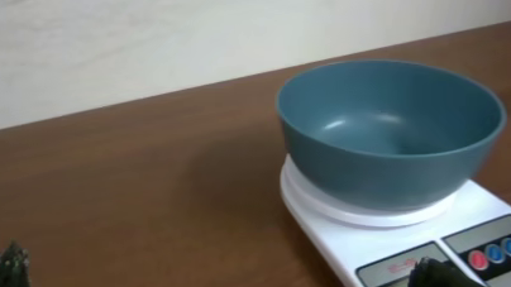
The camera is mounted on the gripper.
**I need the distance between the fingertips and the scale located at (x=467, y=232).**
About 27.7 cm

**In which direction and by how much should the end effector translate sideways to align with the bowl located at (x=394, y=124)?**
16.2 cm right

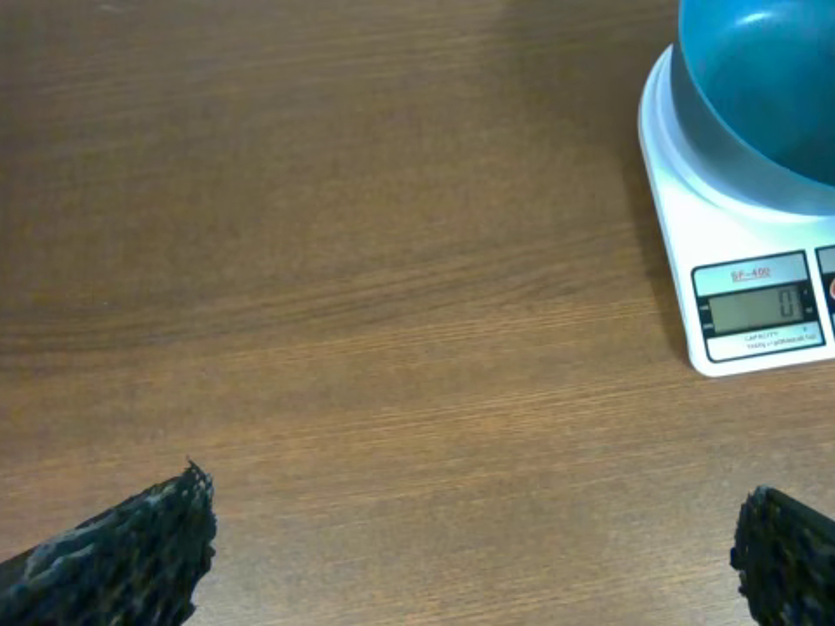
**I need the distance between the fingertips and the scale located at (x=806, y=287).**
About 29.4 cm

**In which direction and by how much should the end effector translate sideways to align with the display?**
16.1 cm right

